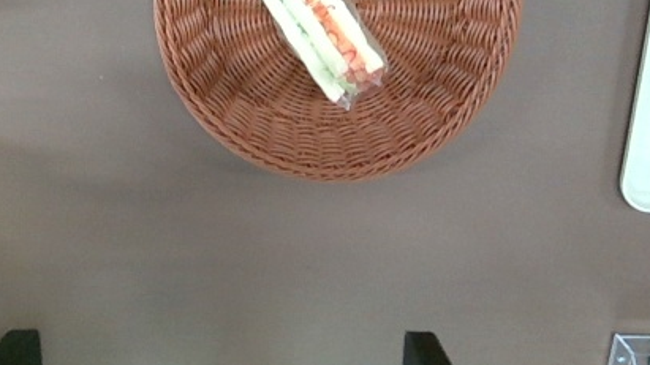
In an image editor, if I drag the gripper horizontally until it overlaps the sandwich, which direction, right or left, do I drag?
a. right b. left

a. right

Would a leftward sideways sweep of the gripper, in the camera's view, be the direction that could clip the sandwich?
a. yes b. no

b. no

